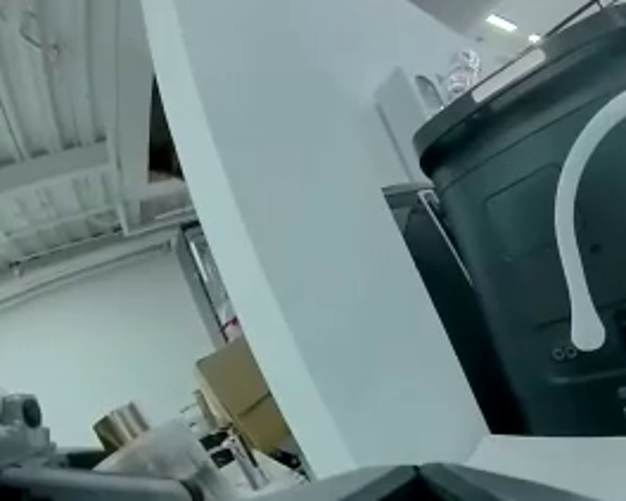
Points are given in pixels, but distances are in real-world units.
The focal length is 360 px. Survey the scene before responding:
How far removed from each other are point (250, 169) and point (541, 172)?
45.0 centimetres

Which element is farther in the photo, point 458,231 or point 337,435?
point 458,231

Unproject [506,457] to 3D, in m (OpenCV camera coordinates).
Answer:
(0.250, 0.283, 0.387)

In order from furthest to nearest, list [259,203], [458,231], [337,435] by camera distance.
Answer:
[458,231] → [259,203] → [337,435]

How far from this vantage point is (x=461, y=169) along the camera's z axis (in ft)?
2.051

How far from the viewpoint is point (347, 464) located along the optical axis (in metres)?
0.429

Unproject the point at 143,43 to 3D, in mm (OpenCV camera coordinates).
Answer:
(-888, -1024, 1721)

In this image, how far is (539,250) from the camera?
52.1 cm

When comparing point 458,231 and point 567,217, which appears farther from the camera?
point 458,231

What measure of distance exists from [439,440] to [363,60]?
90.76 inches

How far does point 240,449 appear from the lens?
0.830 m

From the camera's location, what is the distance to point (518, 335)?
22.74 inches

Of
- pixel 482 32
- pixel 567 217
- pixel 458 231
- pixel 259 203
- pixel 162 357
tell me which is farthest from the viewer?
pixel 482 32

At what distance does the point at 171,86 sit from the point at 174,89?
0.019 metres

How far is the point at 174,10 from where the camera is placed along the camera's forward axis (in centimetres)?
55.2

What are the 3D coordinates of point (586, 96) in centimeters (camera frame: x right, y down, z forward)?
(40.2, -25.6, 43.0)

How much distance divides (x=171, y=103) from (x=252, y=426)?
4.037 feet

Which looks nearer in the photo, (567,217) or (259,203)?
(567,217)

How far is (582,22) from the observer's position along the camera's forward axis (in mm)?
374

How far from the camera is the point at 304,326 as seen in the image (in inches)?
17.99

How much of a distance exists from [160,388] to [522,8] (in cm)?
690.0

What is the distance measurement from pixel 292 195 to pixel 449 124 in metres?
0.288

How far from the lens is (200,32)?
55.2 centimetres
